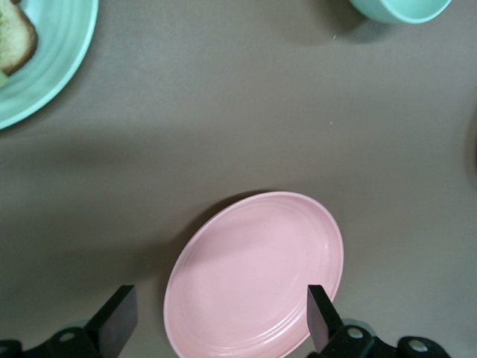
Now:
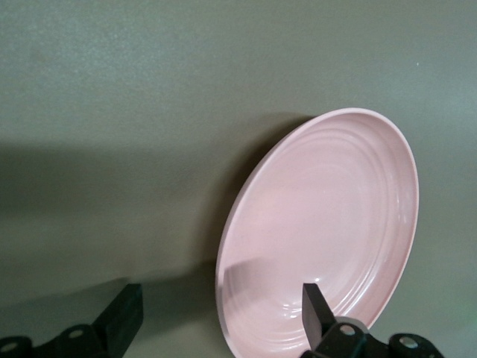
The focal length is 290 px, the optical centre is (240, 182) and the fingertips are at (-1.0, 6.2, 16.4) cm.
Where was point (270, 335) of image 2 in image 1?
[210, 344]
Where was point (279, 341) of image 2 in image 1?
[217, 348]
